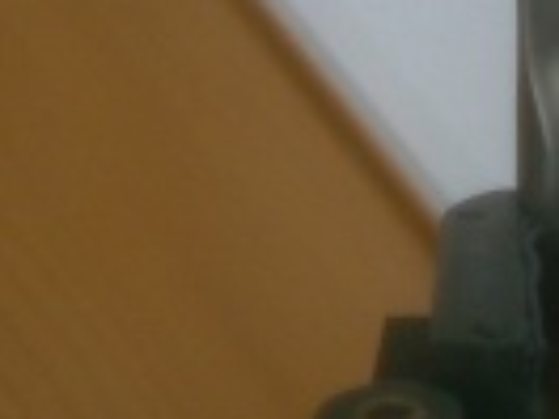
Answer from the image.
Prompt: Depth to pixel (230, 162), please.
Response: Close to 26.8 centimeters.

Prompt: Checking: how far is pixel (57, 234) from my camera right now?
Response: Estimated at 26.9 centimeters.

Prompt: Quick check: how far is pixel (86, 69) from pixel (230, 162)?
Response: About 5.5 centimeters.

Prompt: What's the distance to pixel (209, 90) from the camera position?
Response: Roughly 27.8 centimeters from the viewpoint.

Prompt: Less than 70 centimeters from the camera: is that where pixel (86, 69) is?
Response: yes

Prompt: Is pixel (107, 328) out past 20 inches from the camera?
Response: no

